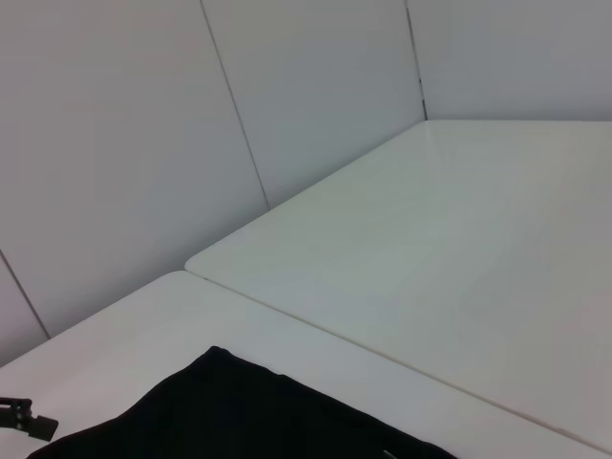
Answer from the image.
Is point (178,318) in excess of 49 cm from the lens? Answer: yes
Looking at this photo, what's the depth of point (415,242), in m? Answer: The depth is 0.724 m.
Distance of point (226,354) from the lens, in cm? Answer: 60.2 cm from the camera.
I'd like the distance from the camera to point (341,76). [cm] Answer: I'd estimate 101.1 cm.
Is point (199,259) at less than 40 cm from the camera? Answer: no
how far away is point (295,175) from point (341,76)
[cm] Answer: About 19.0 cm.
